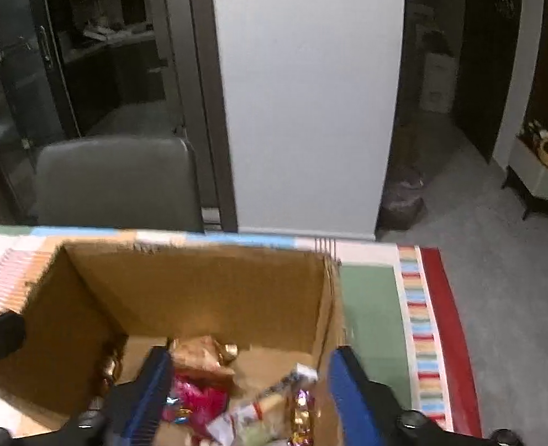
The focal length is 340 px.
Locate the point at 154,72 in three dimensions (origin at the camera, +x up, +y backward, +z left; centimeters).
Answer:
(147.3, -290.8, 110.4)

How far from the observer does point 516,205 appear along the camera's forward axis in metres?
1.819

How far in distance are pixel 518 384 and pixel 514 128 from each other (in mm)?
1671

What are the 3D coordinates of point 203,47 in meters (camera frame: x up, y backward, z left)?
(0.594, -1.020, 0.223)

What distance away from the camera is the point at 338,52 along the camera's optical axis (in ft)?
3.264

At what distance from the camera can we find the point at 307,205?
55.15 inches

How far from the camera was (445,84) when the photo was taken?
9.016 ft

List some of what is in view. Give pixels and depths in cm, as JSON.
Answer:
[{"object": "green-wrapped candy", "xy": [258, 429], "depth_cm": 25.9}]

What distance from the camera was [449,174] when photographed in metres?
2.078

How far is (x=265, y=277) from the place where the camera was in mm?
261

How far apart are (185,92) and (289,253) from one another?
128.7 centimetres

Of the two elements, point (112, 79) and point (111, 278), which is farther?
point (112, 79)

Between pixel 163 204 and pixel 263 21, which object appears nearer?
pixel 163 204

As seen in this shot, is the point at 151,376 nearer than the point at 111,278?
Yes

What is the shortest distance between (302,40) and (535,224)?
176.4cm

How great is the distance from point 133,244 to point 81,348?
0.416 feet

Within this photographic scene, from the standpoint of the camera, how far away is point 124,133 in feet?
8.463

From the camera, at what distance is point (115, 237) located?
49.0 cm
